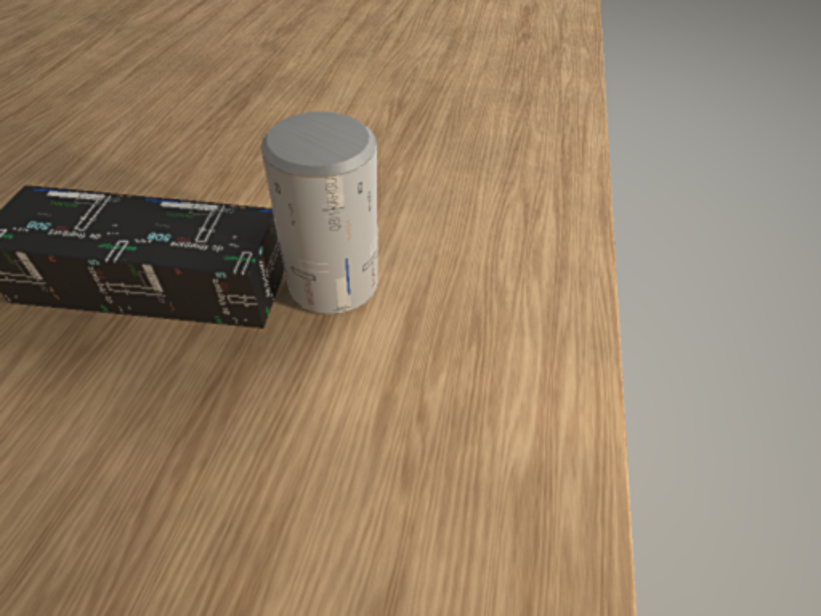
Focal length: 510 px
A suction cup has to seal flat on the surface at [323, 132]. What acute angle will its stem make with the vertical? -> Around 0°
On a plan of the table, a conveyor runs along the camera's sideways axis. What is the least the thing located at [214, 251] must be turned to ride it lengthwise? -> Around 5°
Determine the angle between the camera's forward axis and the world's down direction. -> Around 41°
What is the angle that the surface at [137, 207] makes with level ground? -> Around 0°
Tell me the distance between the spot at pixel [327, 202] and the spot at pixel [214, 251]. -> Around 4 in
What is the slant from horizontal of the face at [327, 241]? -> Around 90°
